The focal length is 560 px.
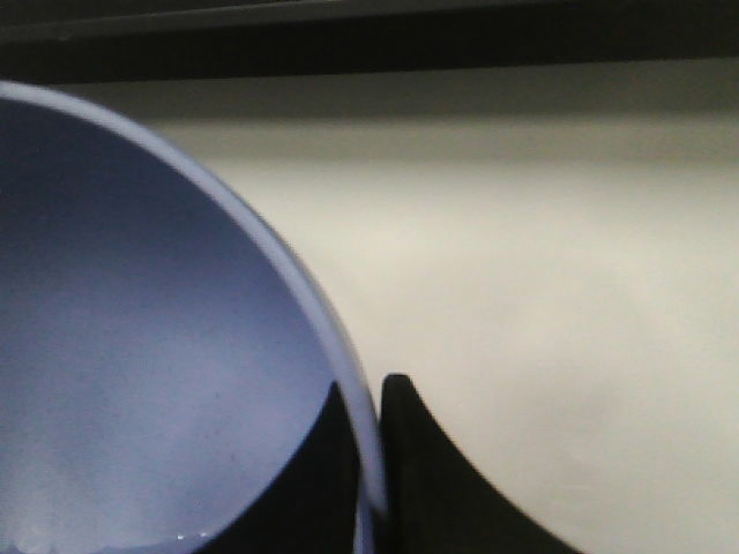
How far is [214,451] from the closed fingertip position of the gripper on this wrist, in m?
0.064

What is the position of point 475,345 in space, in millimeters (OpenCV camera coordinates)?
(58, 46, 321)

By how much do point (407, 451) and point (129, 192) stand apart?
3.64 inches

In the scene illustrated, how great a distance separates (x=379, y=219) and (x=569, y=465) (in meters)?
0.183

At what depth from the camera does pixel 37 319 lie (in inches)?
6.31

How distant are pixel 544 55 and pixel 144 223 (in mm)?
167

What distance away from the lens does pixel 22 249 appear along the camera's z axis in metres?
0.151

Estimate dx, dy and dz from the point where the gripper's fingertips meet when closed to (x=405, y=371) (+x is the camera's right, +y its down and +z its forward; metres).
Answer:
(0.018, 0.032, 0.220)

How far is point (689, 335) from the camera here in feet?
0.956

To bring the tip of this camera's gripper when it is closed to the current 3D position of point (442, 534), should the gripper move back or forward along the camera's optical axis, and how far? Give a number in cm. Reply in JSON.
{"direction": "back", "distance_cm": 5.4}

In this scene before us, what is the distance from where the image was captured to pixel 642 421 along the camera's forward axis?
0.314m

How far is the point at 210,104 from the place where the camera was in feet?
1.010

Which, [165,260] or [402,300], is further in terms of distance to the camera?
[402,300]

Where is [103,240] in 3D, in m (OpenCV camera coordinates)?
(-0.071, -0.006, 0.149)

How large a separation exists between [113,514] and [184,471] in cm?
2.5

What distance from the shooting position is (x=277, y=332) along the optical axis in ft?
0.472

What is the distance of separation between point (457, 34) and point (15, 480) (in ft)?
0.673

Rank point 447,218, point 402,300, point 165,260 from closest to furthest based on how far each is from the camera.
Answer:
point 165,260 < point 447,218 < point 402,300

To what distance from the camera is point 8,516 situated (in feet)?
0.520

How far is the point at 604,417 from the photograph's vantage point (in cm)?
31.8

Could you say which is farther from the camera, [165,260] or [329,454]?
[165,260]

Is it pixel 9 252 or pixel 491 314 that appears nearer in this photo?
pixel 9 252

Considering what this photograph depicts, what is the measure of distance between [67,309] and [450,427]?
0.243 m

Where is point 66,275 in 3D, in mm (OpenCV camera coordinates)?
(-84, 3, 156)

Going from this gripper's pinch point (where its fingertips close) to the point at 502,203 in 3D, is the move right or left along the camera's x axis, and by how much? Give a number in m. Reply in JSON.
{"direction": "right", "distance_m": 0.066}

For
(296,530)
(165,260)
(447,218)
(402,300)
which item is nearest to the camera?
(296,530)

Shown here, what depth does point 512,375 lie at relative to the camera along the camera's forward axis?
0.322 metres
